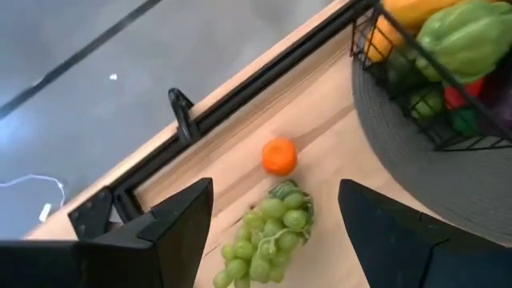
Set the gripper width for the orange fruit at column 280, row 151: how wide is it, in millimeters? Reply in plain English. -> The real-world width of the orange fruit at column 280, row 151 is close to 39 mm.
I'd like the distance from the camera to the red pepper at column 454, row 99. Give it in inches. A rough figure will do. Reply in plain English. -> The red pepper at column 454, row 99 is at a depth of 10 in.
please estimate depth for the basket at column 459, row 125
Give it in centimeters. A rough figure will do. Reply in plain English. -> The range from the camera to the basket at column 459, row 125 is 27 cm.
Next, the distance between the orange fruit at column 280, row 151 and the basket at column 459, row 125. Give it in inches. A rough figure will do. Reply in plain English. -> Straight-line distance, the orange fruit at column 280, row 151 to the basket at column 459, row 125: 7 in.
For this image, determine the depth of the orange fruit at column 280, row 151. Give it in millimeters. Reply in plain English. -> In camera coordinates, the orange fruit at column 280, row 151 has a depth of 293 mm.
